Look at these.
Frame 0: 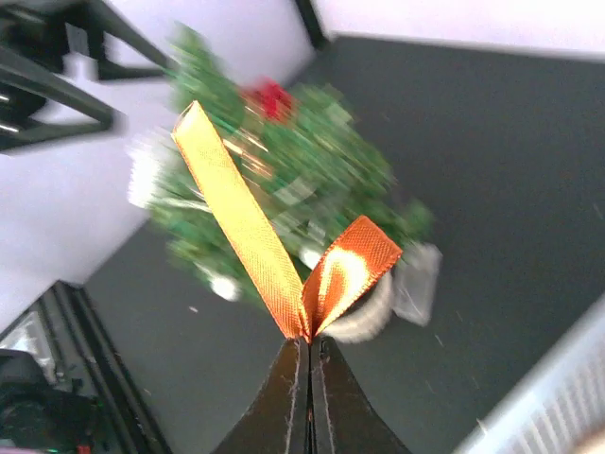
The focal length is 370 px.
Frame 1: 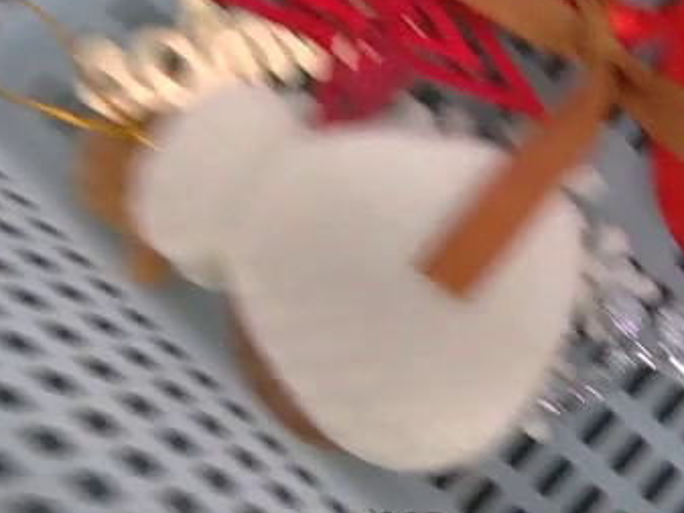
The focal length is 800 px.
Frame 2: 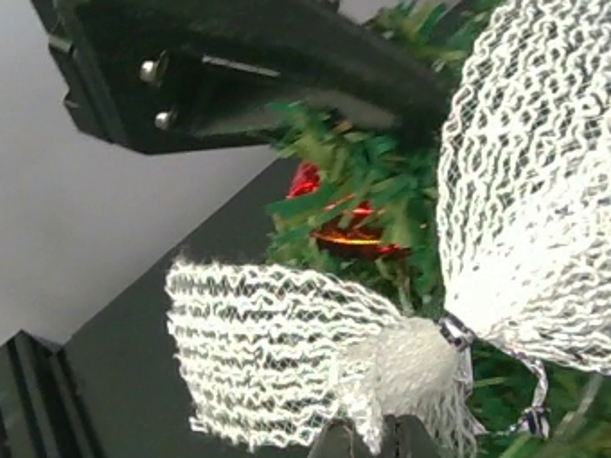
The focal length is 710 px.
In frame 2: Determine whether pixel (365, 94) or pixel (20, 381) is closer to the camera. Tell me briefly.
Pixel (365, 94) sits closer.
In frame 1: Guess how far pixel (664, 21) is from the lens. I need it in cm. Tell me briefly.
Roughly 19.8cm from the viewpoint.
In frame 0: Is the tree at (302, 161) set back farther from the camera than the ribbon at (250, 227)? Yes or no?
Yes.
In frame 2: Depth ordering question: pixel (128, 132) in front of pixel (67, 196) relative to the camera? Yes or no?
Yes.
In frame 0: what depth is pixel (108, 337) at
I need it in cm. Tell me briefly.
Around 55.3cm.
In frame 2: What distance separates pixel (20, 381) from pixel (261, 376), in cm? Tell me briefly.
Close to 61.7cm.
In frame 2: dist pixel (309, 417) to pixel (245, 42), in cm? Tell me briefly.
Approximately 6.3cm.
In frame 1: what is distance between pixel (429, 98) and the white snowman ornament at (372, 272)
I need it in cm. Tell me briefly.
Roughly 5.0cm.
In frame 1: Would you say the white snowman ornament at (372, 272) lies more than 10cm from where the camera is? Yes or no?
Yes.
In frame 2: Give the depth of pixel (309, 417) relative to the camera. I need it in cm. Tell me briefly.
Looks like 10.5cm.
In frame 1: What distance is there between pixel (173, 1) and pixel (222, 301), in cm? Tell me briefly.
About 8.5cm.
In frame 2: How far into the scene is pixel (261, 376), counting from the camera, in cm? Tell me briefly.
Pixel (261, 376) sits about 10.9cm away.
